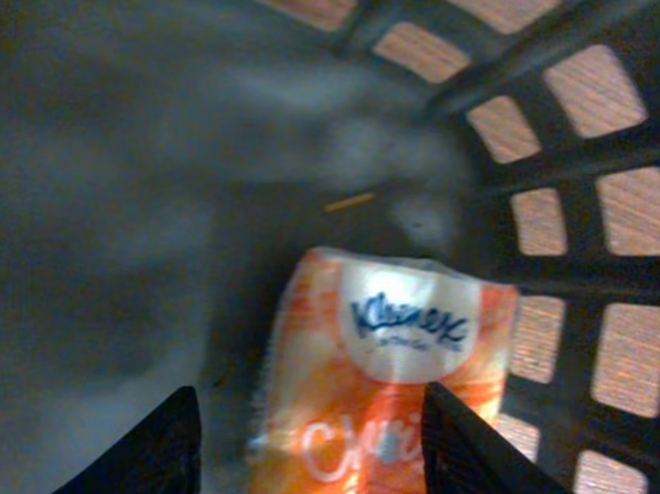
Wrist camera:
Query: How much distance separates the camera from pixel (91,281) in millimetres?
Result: 101 millimetres
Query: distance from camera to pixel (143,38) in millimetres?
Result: 102 millimetres
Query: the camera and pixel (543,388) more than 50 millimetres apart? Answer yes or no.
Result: yes
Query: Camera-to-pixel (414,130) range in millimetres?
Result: 124 millimetres
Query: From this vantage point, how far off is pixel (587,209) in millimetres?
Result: 103 millimetres
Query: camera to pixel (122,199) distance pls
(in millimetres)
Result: 103 millimetres
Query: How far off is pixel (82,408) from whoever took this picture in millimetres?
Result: 100 millimetres
